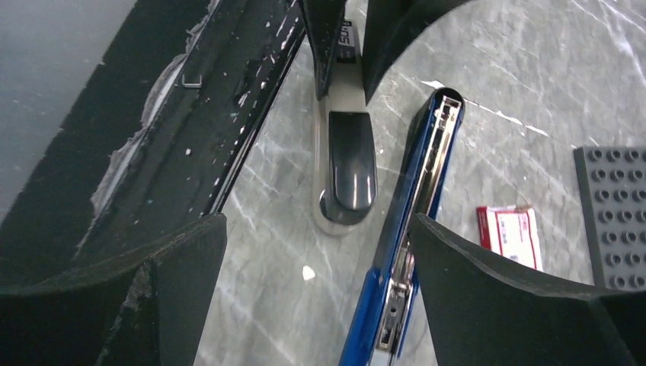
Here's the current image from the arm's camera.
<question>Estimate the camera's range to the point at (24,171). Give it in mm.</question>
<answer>Roughly 219 mm</answer>
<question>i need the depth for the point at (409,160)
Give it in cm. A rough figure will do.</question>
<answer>Roughly 25 cm</answer>
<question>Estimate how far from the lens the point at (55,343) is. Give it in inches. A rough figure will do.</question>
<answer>Roughly 2 in</answer>
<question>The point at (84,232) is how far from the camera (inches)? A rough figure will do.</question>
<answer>Roughly 8 in</answer>
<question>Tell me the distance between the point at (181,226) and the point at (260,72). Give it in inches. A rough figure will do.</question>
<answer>Roughly 5 in</answer>
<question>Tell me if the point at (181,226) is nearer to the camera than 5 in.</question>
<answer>No</answer>
